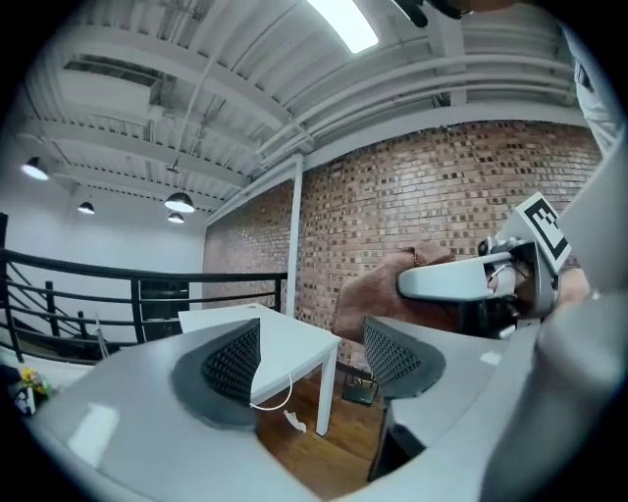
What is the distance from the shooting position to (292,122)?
1305mm

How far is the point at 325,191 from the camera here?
1668 mm

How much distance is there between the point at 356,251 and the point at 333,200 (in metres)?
0.633

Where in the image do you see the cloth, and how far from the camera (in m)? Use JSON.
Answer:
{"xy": [378, 293], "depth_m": 0.133}

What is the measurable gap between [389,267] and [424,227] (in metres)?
1.195

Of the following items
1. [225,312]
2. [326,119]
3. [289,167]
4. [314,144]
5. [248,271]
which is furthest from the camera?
[248,271]

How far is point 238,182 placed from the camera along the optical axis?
9.451 ft

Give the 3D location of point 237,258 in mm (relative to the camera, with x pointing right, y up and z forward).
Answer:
(-1624, -208, 2959)

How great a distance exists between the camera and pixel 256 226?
258.5cm

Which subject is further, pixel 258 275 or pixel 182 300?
pixel 258 275

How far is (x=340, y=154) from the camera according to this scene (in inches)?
62.00

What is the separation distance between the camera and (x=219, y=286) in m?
3.661

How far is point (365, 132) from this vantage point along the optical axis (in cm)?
137.5

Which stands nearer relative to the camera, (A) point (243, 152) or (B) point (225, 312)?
(B) point (225, 312)

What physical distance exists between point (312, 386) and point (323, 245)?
138.3cm

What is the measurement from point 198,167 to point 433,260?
136.32 inches

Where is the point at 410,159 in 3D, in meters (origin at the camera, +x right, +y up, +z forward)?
(0.872, 0.811, 1.090)

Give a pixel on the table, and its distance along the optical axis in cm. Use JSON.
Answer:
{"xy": [279, 337], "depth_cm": 62.6}

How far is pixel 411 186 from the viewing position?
108.7 centimetres
